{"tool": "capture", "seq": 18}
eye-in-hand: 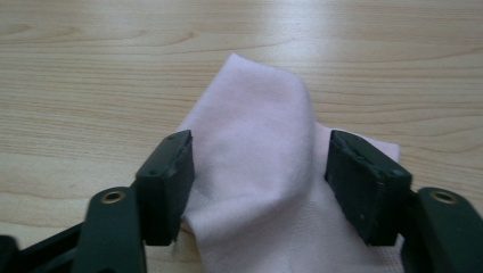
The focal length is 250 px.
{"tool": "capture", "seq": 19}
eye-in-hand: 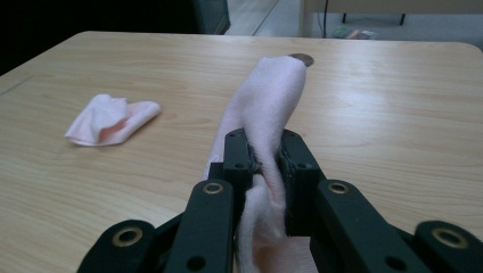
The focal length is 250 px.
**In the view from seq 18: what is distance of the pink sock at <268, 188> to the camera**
The distance from the camera to the pink sock at <268, 188> comes out to 8.4 cm.

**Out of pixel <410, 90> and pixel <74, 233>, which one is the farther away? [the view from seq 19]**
Checking pixel <410, 90> against pixel <74, 233>, the farther from the camera turns out to be pixel <410, 90>.

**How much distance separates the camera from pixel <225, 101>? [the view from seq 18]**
Measured from the camera, pixel <225, 101> is 10.7 cm away.

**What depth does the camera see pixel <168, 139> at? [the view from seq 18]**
Pixel <168, 139> has a depth from the camera of 8.7 cm.

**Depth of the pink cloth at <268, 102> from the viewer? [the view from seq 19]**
The distance from the camera to the pink cloth at <268, 102> is 10.0 cm.

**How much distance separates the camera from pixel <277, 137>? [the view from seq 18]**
Seen from the camera, pixel <277, 137> lies at a depth of 9.4 cm.

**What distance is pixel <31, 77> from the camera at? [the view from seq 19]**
Along the camera's viewing axis, pixel <31, 77> is 45.9 cm out.

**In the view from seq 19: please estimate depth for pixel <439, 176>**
The range from the camera to pixel <439, 176> is 22.1 cm.

